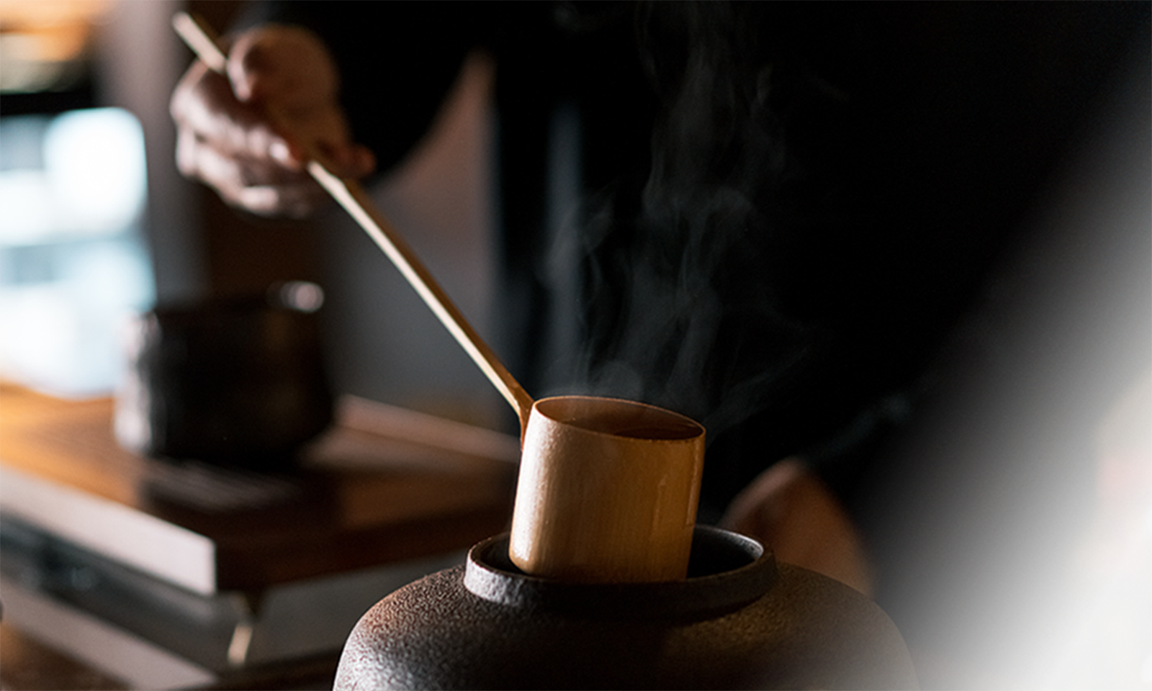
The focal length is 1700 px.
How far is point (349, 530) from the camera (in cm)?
85.7
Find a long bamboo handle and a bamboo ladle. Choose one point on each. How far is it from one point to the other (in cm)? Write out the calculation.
Long bamboo handle: at (379, 236), depth ≈ 64.5 cm
Bamboo ladle: at (569, 441), depth ≈ 54.6 cm
Offset in the image plane ≈ 10.2 cm
Depth offset = 64.5 − 54.6 = 9.9 cm
Straight-line distance = √(offset in the image plane² + depth offset²) = √(10.2² + 9.9²) = 14.2 cm
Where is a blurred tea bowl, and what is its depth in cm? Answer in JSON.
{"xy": [225, 379], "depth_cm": 96.2}
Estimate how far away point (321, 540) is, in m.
0.845
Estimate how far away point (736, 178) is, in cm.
102.3
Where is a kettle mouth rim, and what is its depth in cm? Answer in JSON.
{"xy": [689, 597], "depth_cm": 52.4}
